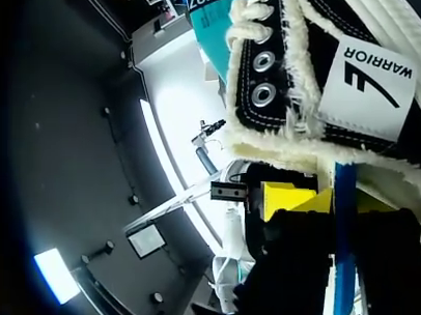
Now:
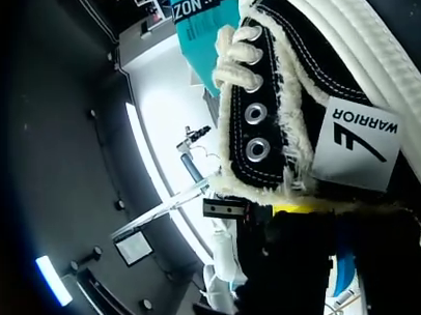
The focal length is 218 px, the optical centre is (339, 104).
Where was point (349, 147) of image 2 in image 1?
[361, 88]
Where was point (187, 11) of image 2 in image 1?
[201, 1]
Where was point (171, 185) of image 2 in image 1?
[185, 179]
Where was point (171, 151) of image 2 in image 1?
[186, 146]
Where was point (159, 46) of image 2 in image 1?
[173, 43]
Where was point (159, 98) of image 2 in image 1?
[174, 94]
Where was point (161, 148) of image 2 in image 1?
[175, 143]
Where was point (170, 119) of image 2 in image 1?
[185, 114]
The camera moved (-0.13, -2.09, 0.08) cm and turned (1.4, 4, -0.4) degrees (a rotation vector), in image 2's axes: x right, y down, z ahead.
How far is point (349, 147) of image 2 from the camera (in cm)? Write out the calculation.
In image 1: (361, 88)
Lens distortion: small
With the camera's turn undone = (361, 88) rotated by (-1.4, -4, 0.4) degrees = (346, 94)
Disparity in y = 94 − 147 = -53 px
Pixels from centre = 94 − 104 = -10 px
Depth = (focal length × move down − pixels from centre × move ahead) / disparity = (218 × (-2.09) − (-10) × 0.08) / (-53) = (-455.62 − (-0.8)) / (-53) = -454.82 / (-53) = 8.6 cm
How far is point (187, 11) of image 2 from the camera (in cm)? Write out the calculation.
In image 1: (201, 1)
Lens distortion: too large to triangulate
Estimated depth ≈ 34.6 cm
